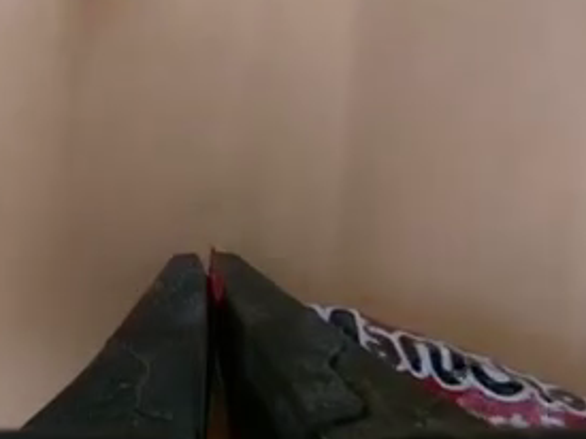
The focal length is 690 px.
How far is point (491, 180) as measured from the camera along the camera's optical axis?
0.131 meters

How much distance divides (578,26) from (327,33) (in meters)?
0.046

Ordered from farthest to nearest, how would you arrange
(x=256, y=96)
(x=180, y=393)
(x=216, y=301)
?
(x=256, y=96)
(x=216, y=301)
(x=180, y=393)

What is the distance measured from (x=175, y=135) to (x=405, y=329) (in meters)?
0.056

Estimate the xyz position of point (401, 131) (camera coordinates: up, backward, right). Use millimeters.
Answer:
(15, -123, 18)

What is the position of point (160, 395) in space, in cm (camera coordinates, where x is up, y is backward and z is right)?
(-1.6, -6.3, -1.2)

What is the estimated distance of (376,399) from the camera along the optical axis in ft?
0.217

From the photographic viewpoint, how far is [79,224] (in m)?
0.107

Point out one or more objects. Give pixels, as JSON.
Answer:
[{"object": "red packet", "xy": [459, 382]}]

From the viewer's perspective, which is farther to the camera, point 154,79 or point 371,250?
point 371,250

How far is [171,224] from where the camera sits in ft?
0.369

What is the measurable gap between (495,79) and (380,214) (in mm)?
30

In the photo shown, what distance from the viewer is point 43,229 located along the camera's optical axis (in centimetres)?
10.5

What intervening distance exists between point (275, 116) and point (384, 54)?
0.021 meters

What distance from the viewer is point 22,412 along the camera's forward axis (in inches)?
4.38

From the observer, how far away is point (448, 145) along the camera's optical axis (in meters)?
0.127

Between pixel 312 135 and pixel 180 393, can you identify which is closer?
pixel 180 393

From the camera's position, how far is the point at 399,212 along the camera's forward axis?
0.126m
